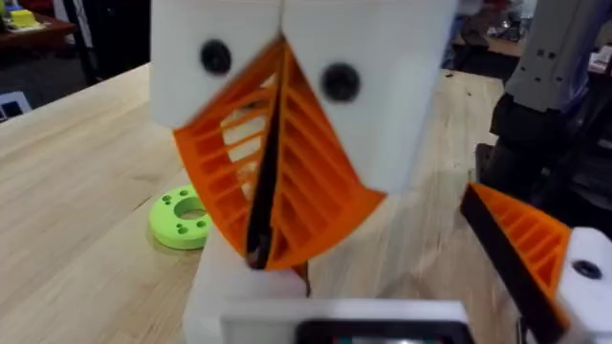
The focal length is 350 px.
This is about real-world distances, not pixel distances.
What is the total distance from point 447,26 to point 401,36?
12 millimetres

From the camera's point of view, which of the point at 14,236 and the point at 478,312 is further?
the point at 14,236

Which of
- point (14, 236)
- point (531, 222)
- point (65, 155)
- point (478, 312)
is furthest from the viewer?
point (65, 155)

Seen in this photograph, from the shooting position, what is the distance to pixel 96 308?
0.989ft

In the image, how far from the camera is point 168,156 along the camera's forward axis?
495 mm

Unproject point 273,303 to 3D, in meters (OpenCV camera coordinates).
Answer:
(-0.009, 0.038, 0.103)

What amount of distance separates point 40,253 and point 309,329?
0.362 m

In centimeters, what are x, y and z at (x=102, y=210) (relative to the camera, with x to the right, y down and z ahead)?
(-22.9, 4.0, 39.8)

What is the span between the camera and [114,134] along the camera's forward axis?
20.96 inches

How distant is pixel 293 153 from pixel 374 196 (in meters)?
0.034

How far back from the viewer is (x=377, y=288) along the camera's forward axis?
34.0 cm

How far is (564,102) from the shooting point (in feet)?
1.245

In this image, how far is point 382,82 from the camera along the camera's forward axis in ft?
0.337

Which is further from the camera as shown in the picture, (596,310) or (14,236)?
(14,236)

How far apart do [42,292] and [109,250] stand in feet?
0.205

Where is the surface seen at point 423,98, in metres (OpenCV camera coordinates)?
(0.035, -0.023, 0.102)

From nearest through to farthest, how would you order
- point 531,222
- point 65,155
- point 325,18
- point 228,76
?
point 325,18 → point 228,76 → point 531,222 → point 65,155

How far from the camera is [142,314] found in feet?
0.982

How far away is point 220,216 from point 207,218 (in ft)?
0.750

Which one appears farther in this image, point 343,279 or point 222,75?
point 343,279

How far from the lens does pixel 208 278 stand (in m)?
0.119

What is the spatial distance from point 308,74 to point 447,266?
1.067 ft

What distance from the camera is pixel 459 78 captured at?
849mm
